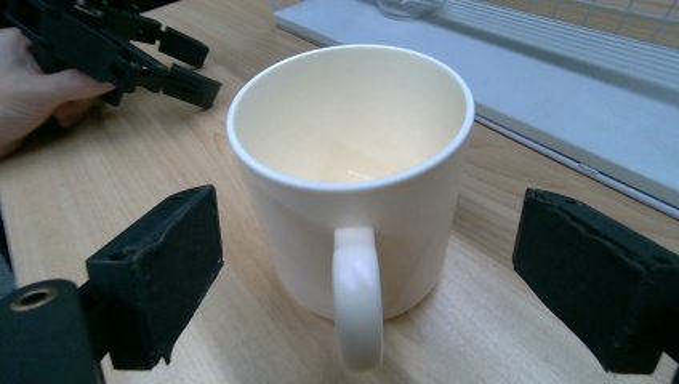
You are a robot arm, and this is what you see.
the surface at (66, 320) depth (from camera): 0.054 m
direct distance the surface at (122, 298)–the surface at (458, 340): 0.132 m
the surface at (128, 106) z-depth: 0.301 m
